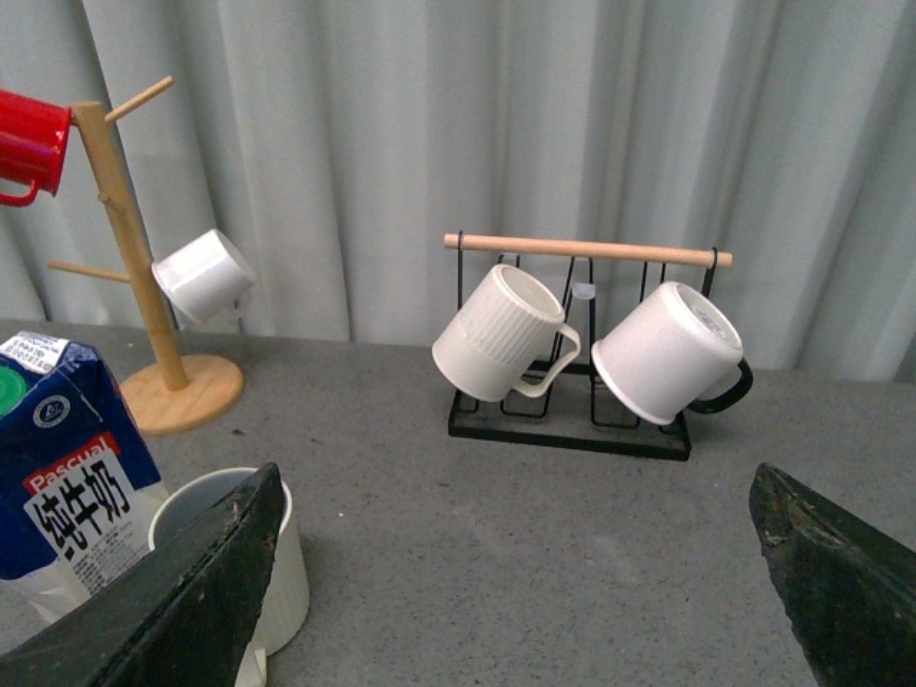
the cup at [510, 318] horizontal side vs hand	right
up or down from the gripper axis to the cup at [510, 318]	down
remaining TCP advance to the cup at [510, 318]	33.3 centimeters
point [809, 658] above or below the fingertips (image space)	below
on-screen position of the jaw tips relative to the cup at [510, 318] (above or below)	below
